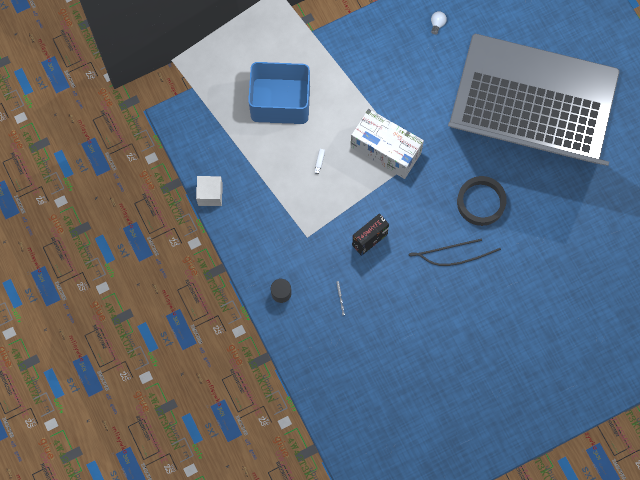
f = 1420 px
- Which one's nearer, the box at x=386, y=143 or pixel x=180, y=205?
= box at x=386, y=143
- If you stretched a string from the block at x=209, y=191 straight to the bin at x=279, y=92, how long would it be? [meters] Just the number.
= 0.27
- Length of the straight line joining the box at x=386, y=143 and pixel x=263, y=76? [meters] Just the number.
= 0.30
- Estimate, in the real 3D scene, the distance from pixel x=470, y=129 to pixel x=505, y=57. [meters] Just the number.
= 0.30
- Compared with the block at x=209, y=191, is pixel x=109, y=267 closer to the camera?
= No.
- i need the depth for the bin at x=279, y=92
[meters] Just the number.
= 2.91
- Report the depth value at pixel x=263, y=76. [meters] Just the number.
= 2.90
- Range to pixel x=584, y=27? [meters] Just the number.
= 2.95
